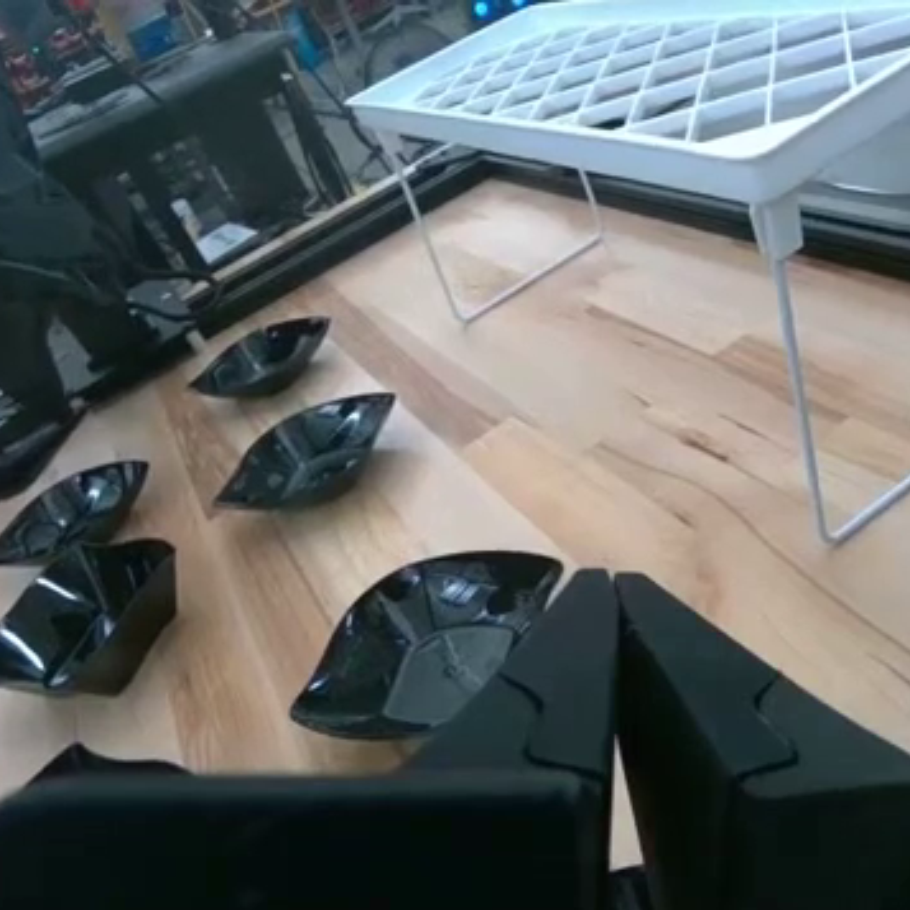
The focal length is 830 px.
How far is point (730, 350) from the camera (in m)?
0.42
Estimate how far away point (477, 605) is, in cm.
30.9
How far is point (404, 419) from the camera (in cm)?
48.9
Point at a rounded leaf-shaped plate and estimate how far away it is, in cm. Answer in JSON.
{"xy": [77, 513], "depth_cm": 51.7}
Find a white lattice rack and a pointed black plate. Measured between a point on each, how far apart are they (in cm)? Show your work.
White lattice rack: pixel (694, 98), depth ≈ 29.1 cm
Pointed black plate: pixel (426, 633), depth ≈ 31.0 cm
Gap in the image plane ≈ 21.6 cm
Depth gap = 31.0 - 29.1 = 1.9 cm
Straight-line distance = sqrt(gap in the image plane^2 + depth gap^2) = sqrt(21.6^2 + 1.9^2) = 21.7 cm
